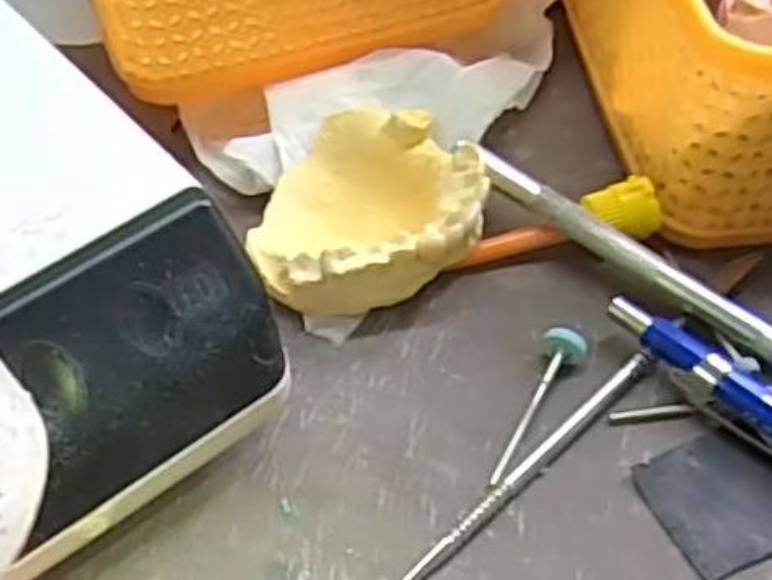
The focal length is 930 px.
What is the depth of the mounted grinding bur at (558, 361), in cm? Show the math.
Edge pixels: (552, 326), (494, 486)
Physical size ≈ 4.2 cm
Size in pixels = √((552 - 494)² + (486 - 326)²) = 170 px
Distance = focal length · physical size / size in pixels = 930 · 4.2 / 170 = 23.0 cm
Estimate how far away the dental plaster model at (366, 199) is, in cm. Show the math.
Edge pixels: (247, 231), (483, 230)
Physical size ≈ 6.5 cm
Size in pixels = √((483 - 247)² + (231 - 230)²) = 236 px
Distance = focal length · physical size / size in pixels = 930 · 6.5 / 236 = 25.6 cm
